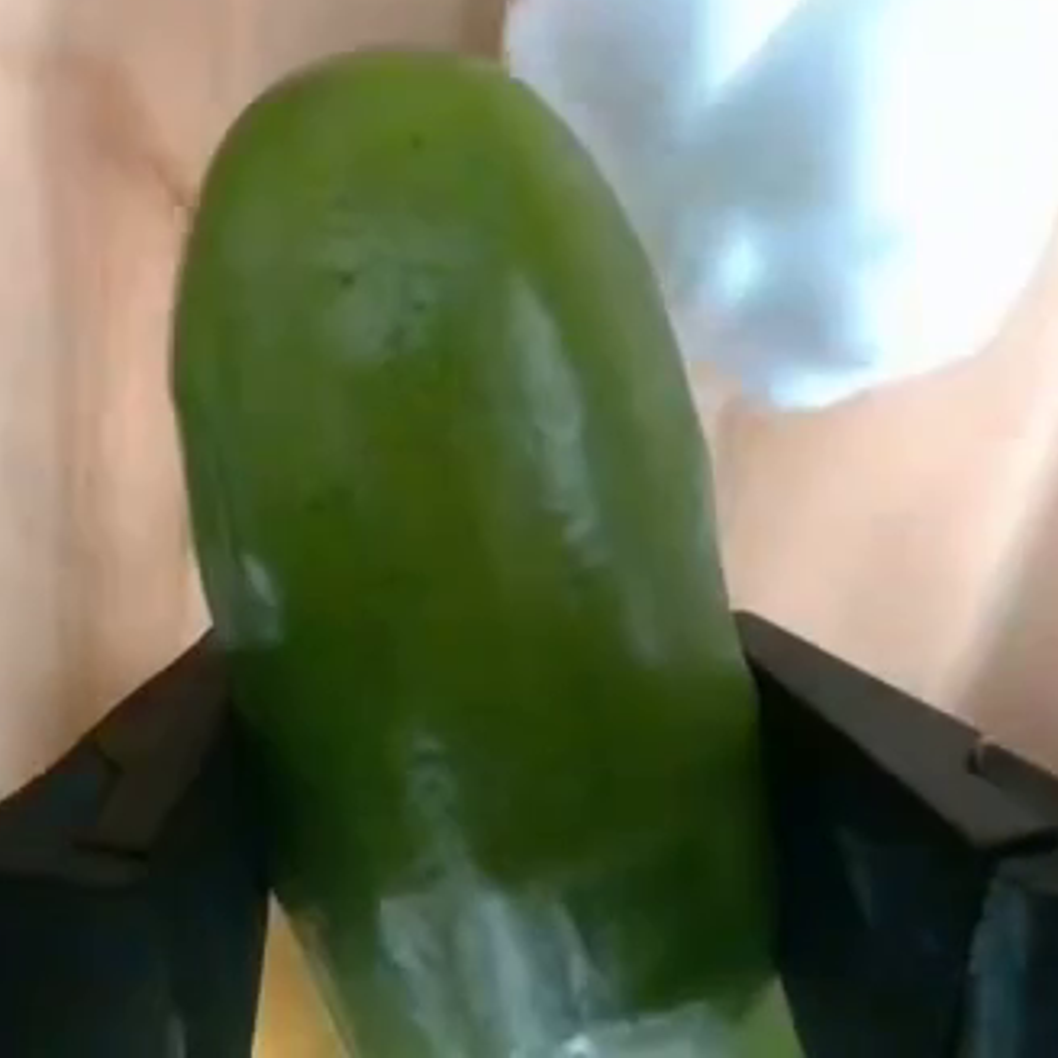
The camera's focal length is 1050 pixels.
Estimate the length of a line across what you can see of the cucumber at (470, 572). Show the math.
Physical span ≈ 3.8 cm
Edges: (219, 625), (711, 522)
Span in the image = √((711 − 219)² + (625 − 522)²) = 503 px
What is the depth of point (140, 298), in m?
0.158
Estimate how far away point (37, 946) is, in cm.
4.4
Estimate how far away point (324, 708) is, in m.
0.075
